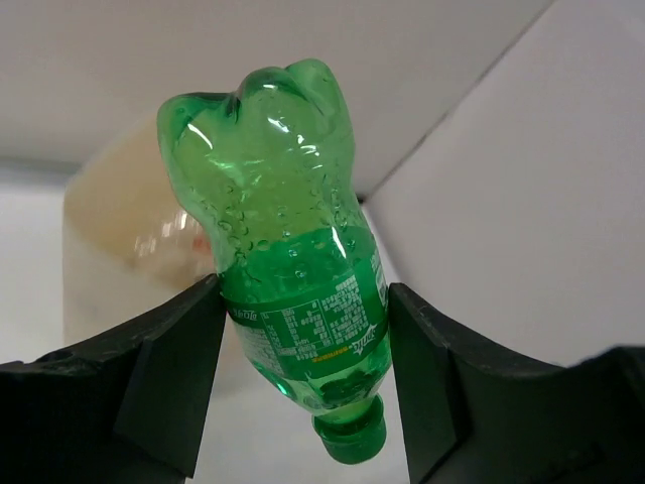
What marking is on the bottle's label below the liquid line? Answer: A panel of small white printed text
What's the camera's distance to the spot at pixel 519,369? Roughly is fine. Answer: 67 millimeters
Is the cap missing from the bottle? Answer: No, it's on
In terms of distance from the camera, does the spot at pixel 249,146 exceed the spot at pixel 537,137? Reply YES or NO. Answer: NO
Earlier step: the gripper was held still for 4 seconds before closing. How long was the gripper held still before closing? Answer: 4 seconds
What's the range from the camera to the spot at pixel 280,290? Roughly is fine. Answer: 121 millimeters
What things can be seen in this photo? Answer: A green plastic bottle, two black gripper fingers, a blurry beige object and pale surfaces
